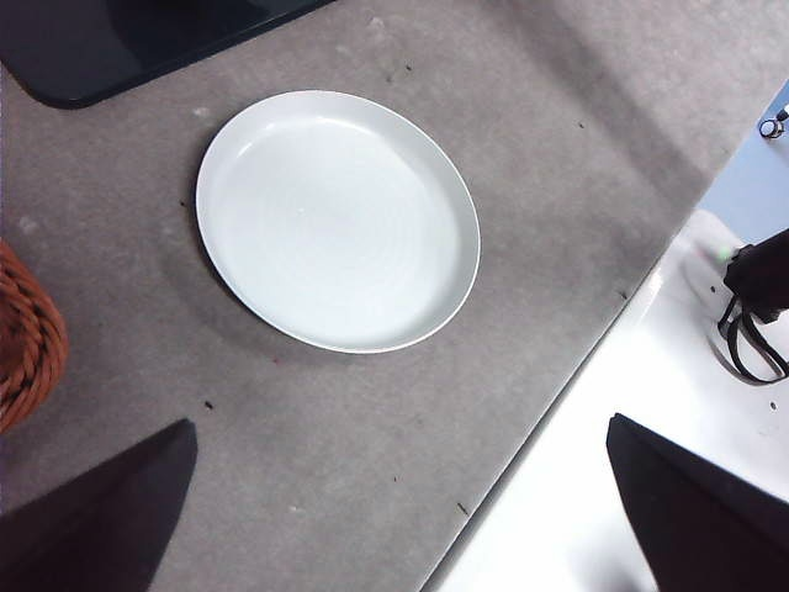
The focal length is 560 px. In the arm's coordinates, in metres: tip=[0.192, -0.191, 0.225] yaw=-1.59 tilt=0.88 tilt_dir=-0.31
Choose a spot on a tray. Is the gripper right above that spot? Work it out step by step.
Tray: at (74, 51)
Spot straight below the gripper: (282, 522)
Gap right in the picture ≈ -0.153 m
Gap up in the picture ≈ 0.261 m
Picture right, in the arm's axes = (cos(yaw), sin(yaw)) = (cos(-1.59), sin(-1.59)) = (-0.019, -1.000)
Picture up, in the arm's axes = (-sin(yaw), cos(yaw)) = (1.000, -0.019)
Move = gap right × picture right + gap up × picture up = -0.153 × (-0.019, -1.000) + 0.261 × (1.000, -0.019) = (0.264, 0.148) m
Target = tip + move = (0.192, -0.191) + (0.264, 0.148) = (0.456, -0.043) m
Distance to move = √(0.264² + 0.148²) = 0.303 m
Lined up (within 0.02 m)? 0.303 ≥ 0.02, so no
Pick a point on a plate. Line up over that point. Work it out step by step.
Plate: at (335, 221)
Spot straight below the gripper: (282, 522)
Gap right in the picture ≈ 0.016 m
Gap up in the picture ≈ 0.183 m
Picture right, in the arm's axes = (cos(yaw), sin(yaw)) = (cos(-1.59), sin(-1.59)) = (-0.019, -1.000)
Picture up, in the arm's axes = (-sin(yaw), cos(yaw)) = (1.000, -0.019)
Move = gap right × picture right + gap up × picture up = 0.016 × (-0.019, -1.000) + 0.183 × (1.000, -0.019) = (0.183, -0.019) m
Target = tip + move = (0.192, -0.191) + (0.183, -0.019) = (0.375, -0.210) m
Distance to move = √(0.183² + (-0.019)²) = 0.184 m
Lined up before the move (within 0.02 m)? 0.184 ≥ 0.02, so no
